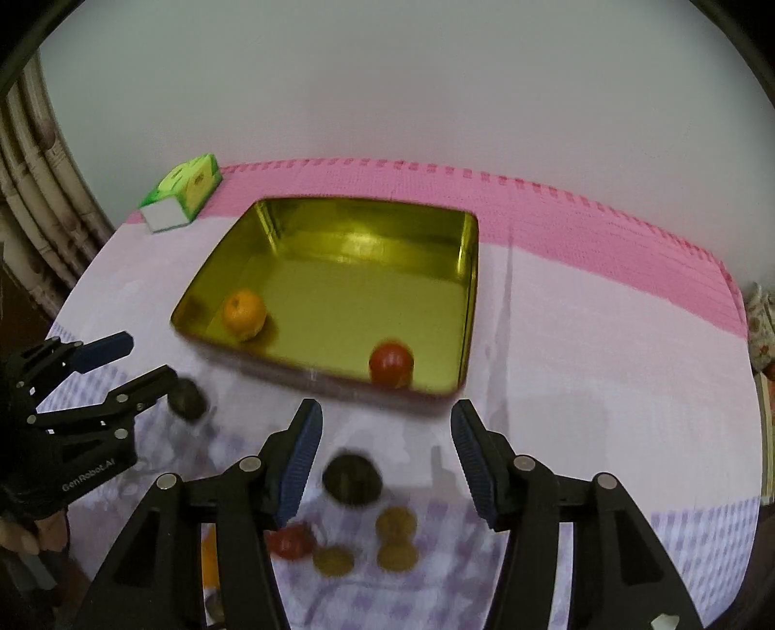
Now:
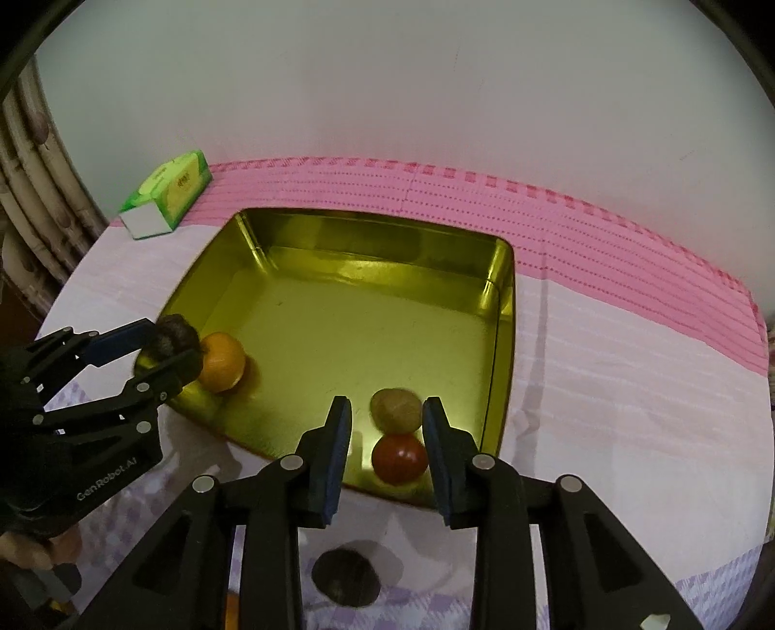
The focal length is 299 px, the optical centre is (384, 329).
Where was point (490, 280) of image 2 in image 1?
[463, 249]
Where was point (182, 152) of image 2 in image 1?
[196, 155]
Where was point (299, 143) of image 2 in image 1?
[301, 147]
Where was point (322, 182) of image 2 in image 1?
[323, 179]
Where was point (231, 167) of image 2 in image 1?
[239, 169]
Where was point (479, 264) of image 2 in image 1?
[453, 235]
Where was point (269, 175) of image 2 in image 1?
[276, 174]
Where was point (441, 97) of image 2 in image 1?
[423, 104]
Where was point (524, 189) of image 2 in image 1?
[496, 179]
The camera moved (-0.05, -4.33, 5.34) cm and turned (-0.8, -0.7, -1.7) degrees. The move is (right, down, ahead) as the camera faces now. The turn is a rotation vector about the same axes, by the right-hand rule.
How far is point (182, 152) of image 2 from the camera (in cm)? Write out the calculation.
Match in image 1: (196, 155)
Lens distortion: too large to triangulate
Depth ≈ 39.4 cm
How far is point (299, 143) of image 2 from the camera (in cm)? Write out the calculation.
Match in image 1: (301, 147)
Lens distortion: too large to triangulate
Depth ≈ 35.6 cm
